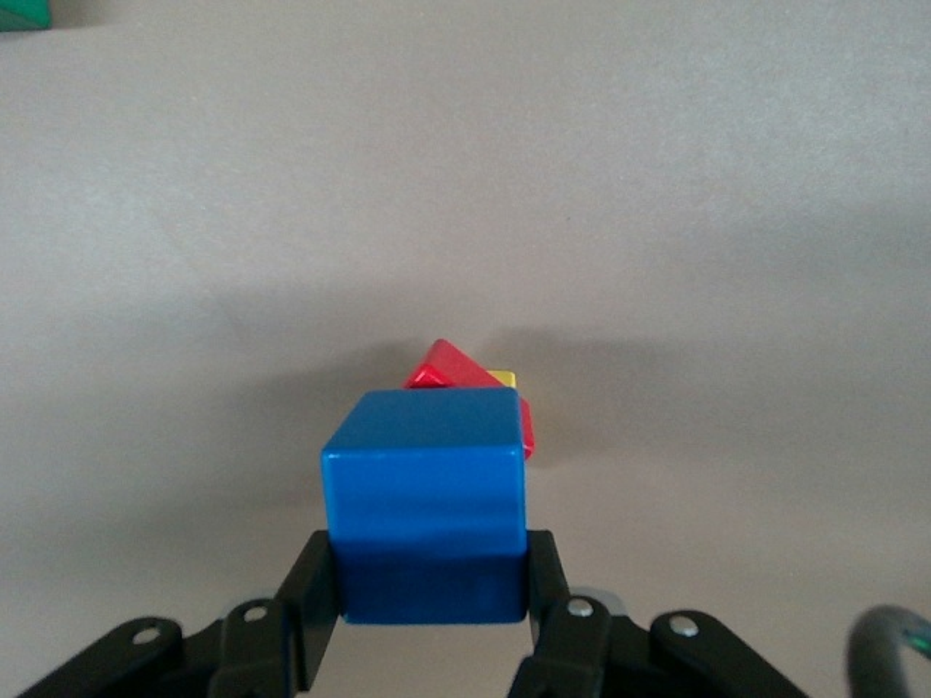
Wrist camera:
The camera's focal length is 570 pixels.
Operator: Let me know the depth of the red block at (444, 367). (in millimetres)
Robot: 205 millimetres
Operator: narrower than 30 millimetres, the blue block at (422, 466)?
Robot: no
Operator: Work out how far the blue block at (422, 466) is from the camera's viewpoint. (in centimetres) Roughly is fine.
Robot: 14 centimetres
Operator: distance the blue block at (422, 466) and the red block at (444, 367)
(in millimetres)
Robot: 69 millimetres
